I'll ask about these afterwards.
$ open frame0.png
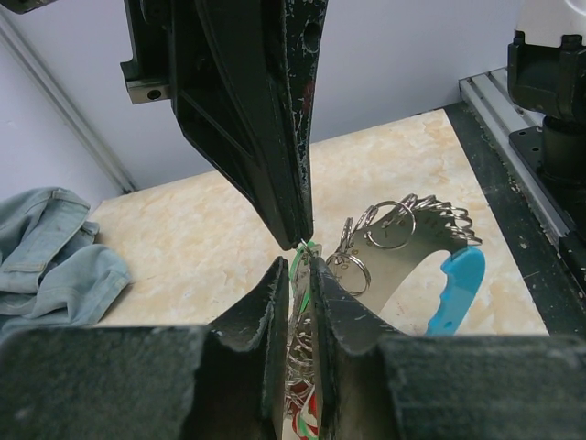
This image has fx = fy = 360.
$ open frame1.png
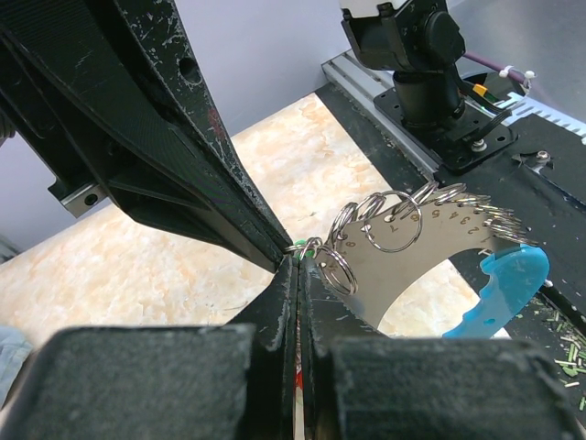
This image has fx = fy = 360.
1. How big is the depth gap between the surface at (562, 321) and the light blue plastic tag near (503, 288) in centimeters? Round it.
The camera's distance to the surface at (562, 321) is greater than its distance to the light blue plastic tag near (503, 288) by 8 cm.
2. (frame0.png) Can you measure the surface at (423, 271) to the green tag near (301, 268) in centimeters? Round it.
The distance from the surface at (423, 271) to the green tag near (301, 268) is 22 cm.
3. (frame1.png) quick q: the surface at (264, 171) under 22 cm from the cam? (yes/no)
no
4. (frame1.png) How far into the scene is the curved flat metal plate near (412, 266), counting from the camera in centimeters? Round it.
The depth of the curved flat metal plate near (412, 266) is 15 cm.
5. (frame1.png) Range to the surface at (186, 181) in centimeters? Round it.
From where the picture was taken, the surface at (186, 181) is about 13 cm away.
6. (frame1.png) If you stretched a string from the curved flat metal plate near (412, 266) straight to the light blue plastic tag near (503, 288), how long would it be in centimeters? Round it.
A straight line from the curved flat metal plate near (412, 266) to the light blue plastic tag near (503, 288) would be 4 cm long.
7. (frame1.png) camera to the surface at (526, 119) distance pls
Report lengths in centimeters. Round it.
Seen from the camera, the surface at (526, 119) lies at a depth of 34 cm.
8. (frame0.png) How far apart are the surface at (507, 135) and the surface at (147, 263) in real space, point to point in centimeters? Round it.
The distance of the surface at (507, 135) from the surface at (147, 263) is about 52 cm.
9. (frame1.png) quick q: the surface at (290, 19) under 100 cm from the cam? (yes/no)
yes
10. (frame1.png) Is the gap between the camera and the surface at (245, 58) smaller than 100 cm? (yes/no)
yes
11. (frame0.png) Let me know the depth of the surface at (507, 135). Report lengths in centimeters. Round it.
The surface at (507, 135) has a depth from the camera of 45 cm.
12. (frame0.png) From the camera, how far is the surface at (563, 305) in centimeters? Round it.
The z-distance from the camera to the surface at (563, 305) is 29 cm.
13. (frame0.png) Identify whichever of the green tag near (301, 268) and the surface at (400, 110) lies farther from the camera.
Comparing the surface at (400, 110) and the green tag near (301, 268), the more distant object is the surface at (400, 110).
